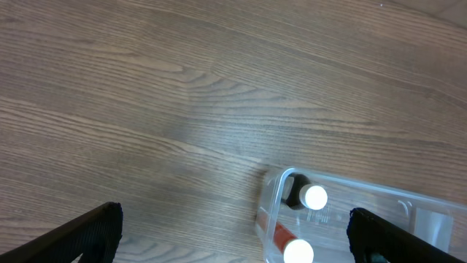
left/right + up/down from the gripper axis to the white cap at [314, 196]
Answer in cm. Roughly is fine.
Go 10 cm right and 13 cm down.
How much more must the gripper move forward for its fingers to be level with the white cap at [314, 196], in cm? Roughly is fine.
Close to 16 cm.
